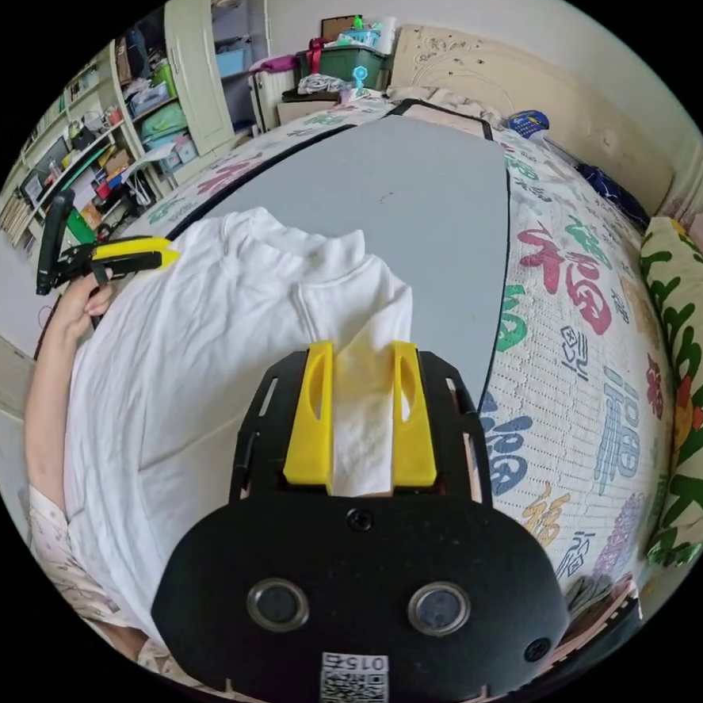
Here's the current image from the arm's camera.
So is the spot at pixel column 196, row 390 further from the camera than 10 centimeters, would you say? yes
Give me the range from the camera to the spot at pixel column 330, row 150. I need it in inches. 21.1
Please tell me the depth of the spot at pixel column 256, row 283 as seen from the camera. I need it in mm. 310
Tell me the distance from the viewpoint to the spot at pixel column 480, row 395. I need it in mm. 252
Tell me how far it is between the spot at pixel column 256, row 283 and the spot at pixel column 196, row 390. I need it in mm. 173
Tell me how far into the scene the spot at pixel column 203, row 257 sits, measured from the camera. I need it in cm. 34.3
